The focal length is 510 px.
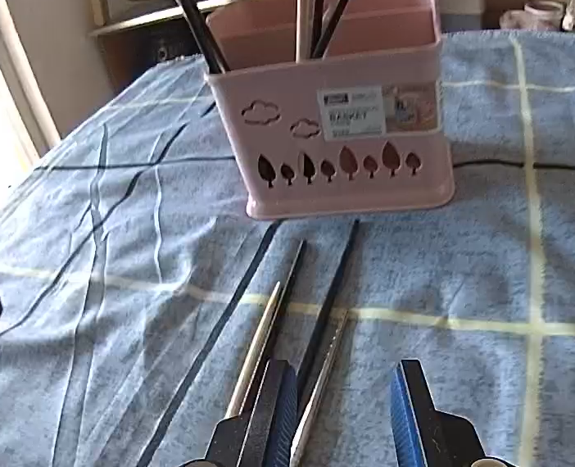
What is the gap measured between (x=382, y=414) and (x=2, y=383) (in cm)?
24.3

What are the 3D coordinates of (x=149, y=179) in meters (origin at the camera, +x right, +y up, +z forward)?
(-0.125, 0.049, 0.443)

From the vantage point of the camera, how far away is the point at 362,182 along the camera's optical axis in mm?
331

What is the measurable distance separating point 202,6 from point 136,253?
1.18m

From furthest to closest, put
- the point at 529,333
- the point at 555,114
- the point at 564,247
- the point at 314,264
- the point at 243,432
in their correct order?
the point at 555,114
the point at 314,264
the point at 564,247
the point at 529,333
the point at 243,432

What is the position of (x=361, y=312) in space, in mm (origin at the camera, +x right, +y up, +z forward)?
(39, -42, 264)

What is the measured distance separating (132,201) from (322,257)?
19.9 centimetres

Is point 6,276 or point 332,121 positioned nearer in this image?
point 332,121

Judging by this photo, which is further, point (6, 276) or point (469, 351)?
point (6, 276)

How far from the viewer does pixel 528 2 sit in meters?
1.39

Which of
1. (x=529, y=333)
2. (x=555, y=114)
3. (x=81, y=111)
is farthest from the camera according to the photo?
(x=81, y=111)

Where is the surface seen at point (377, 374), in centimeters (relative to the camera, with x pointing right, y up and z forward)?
(4.2, -6.7, 23.0)

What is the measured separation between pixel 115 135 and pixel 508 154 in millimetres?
430

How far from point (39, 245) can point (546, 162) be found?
418 mm

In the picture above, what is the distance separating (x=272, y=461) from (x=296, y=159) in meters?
0.26

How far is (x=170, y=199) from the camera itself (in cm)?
40.7

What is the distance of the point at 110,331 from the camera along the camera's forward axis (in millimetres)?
299

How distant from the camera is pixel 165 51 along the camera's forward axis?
1627 millimetres

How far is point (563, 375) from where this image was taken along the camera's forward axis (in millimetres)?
196

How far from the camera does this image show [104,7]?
1.51 metres

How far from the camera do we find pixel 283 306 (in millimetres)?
281

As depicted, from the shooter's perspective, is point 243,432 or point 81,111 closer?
point 243,432

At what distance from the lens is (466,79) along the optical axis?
470 millimetres
